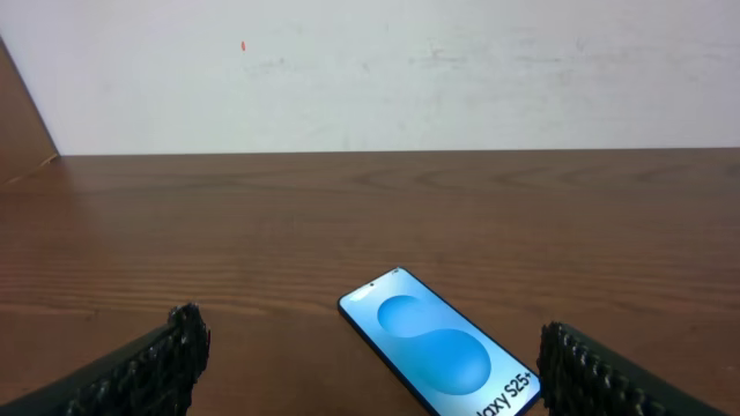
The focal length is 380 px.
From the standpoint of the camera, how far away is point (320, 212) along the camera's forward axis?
1.514ft

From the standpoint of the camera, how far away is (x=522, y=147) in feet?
2.00

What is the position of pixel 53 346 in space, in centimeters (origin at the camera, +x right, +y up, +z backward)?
(-25.4, -10.9, -29.5)

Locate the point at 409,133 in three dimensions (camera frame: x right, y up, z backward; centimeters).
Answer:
(5.8, 12.1, -60.2)

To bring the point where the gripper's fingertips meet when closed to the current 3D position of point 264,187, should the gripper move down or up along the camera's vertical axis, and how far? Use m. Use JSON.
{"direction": "up", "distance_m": 0.063}

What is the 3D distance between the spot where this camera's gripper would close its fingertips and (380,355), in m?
0.20

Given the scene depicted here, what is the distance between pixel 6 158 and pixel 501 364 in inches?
28.02

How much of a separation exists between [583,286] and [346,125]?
40.1cm

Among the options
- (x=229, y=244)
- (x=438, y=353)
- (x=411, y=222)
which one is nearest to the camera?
(x=438, y=353)

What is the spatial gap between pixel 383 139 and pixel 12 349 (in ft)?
1.60

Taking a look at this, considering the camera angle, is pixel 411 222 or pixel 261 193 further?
pixel 261 193

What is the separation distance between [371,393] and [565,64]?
527 millimetres

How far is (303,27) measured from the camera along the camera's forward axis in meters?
0.53

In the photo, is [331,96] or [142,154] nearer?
[331,96]

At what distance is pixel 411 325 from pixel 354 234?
0.483 feet

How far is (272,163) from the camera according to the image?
58.5 centimetres

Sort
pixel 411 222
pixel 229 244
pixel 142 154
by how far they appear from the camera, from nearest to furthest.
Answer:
pixel 229 244 < pixel 411 222 < pixel 142 154

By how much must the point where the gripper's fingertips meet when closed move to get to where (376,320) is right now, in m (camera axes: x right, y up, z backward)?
(0.003, -0.057, -0.208)

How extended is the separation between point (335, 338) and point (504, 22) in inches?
18.63

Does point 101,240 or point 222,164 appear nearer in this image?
point 101,240

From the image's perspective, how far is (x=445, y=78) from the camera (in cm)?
55.8

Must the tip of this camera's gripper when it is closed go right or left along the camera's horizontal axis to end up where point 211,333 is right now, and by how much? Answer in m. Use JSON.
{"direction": "left", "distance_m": 0.131}

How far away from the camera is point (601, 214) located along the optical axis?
44.6 centimetres

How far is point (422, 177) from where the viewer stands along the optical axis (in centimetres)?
53.7

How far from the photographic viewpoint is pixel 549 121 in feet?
1.93

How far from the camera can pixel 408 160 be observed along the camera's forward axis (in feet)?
1.93

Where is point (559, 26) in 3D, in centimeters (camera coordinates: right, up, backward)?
(25.9, 25.5, -51.9)
